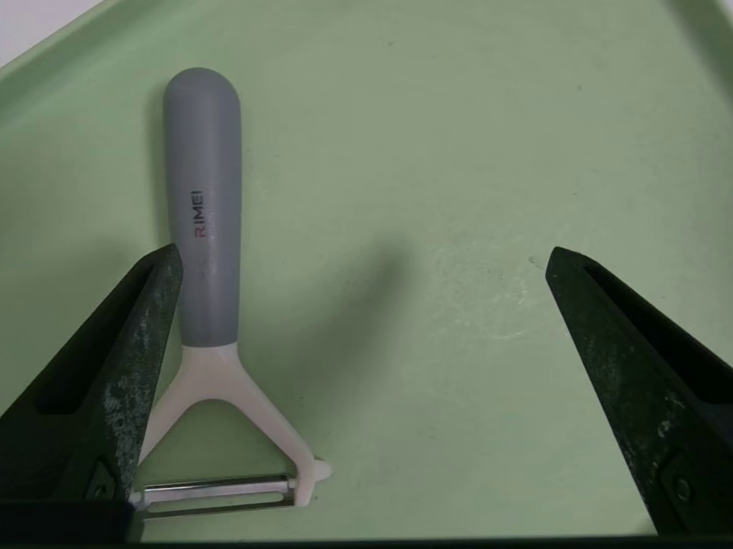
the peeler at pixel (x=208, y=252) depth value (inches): 5.7
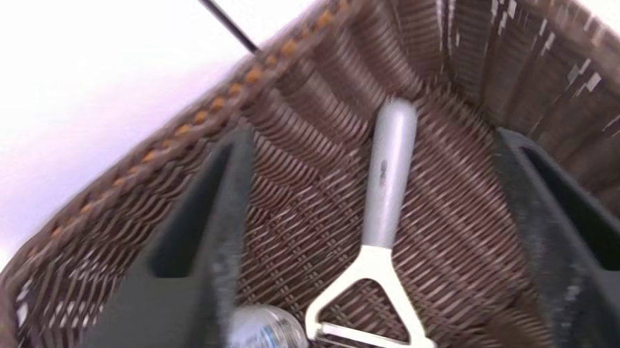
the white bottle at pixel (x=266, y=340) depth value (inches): 9.2
